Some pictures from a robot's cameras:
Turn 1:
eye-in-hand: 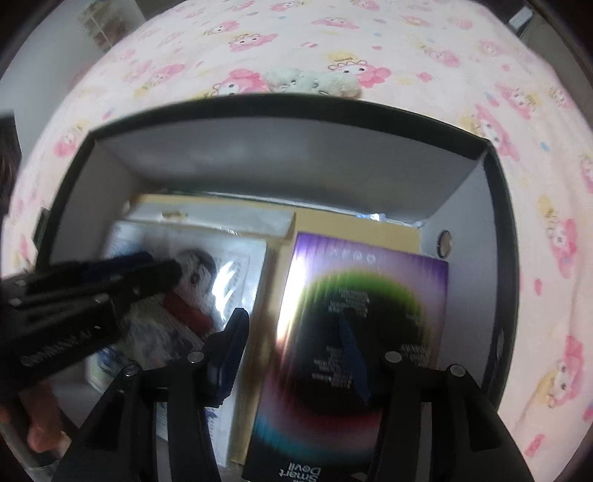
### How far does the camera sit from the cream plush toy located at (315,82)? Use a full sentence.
The cream plush toy located at (315,82) sits 18.6cm from the camera.

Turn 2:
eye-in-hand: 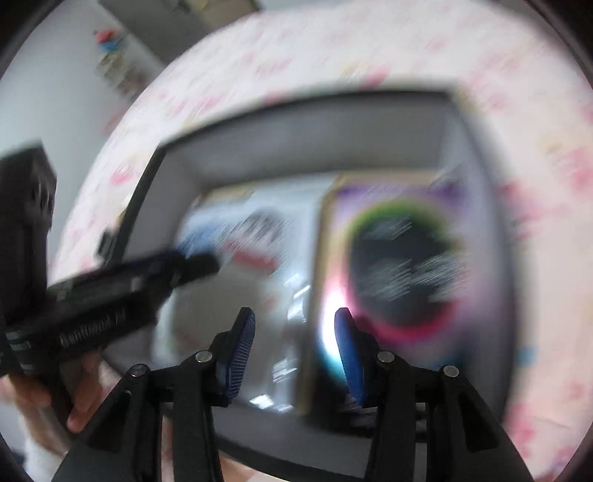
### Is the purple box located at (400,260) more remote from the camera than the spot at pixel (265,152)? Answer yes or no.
No.

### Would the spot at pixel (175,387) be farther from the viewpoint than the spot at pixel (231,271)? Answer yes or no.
No.

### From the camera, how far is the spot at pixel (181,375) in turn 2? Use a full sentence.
The estimated depth of the spot at pixel (181,375) in turn 2 from the camera is 6.3cm.

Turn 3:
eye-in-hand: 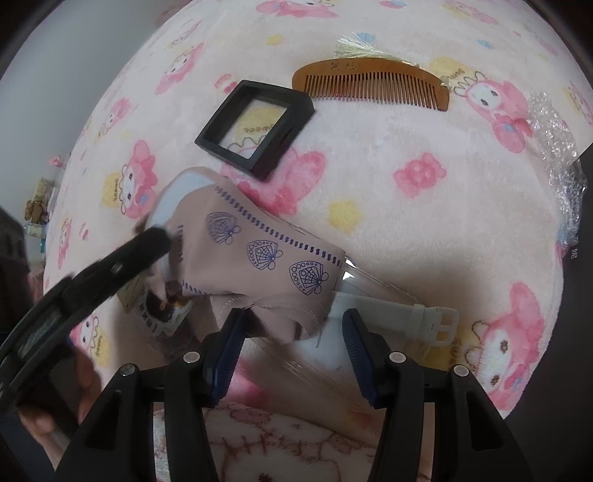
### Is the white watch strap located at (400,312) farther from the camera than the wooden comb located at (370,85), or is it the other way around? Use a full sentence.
Between the white watch strap located at (400,312) and the wooden comb located at (370,85), the more distant from the lens is the wooden comb.

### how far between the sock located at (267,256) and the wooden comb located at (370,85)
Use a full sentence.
distance from the sock located at (267,256) to the wooden comb located at (370,85) is roughly 14.0cm

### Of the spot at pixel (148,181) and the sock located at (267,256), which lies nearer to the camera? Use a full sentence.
Weighing the spot at pixel (148,181) against the sock located at (267,256) for camera distance, the nearer is the sock located at (267,256).

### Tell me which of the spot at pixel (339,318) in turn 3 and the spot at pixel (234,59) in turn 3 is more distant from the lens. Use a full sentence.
Between the spot at pixel (339,318) in turn 3 and the spot at pixel (234,59) in turn 3, the greater distance from the camera belongs to the spot at pixel (234,59) in turn 3.

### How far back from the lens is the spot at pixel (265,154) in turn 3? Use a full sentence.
Measured from the camera, the spot at pixel (265,154) in turn 3 is 13.3cm away.

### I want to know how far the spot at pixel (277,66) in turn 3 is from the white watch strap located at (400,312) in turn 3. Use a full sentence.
The spot at pixel (277,66) in turn 3 and the white watch strap located at (400,312) in turn 3 sit about 20.3cm from each other.

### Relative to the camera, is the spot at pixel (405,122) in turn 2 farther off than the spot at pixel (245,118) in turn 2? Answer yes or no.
No.

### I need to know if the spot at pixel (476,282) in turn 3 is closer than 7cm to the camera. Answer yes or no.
No.

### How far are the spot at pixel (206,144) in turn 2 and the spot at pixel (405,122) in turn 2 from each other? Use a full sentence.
The 3D distance between the spot at pixel (206,144) in turn 2 and the spot at pixel (405,122) in turn 2 comes to 17.6cm.

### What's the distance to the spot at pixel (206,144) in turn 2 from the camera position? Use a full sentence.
The camera sees the spot at pixel (206,144) in turn 2 at a depth of 19.2cm.

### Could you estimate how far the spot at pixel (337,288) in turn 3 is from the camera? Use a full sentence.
The range from the camera to the spot at pixel (337,288) in turn 3 is 12.1cm.

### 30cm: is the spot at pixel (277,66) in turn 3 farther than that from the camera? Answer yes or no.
No.

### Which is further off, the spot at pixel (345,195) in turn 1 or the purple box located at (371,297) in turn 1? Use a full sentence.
Depth comparison of the spot at pixel (345,195) in turn 1 and the purple box located at (371,297) in turn 1: the farther is the spot at pixel (345,195) in turn 1.

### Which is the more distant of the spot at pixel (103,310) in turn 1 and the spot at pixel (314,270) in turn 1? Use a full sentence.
Out of the spot at pixel (103,310) in turn 1 and the spot at pixel (314,270) in turn 1, the one further from the camera is the spot at pixel (314,270) in turn 1.

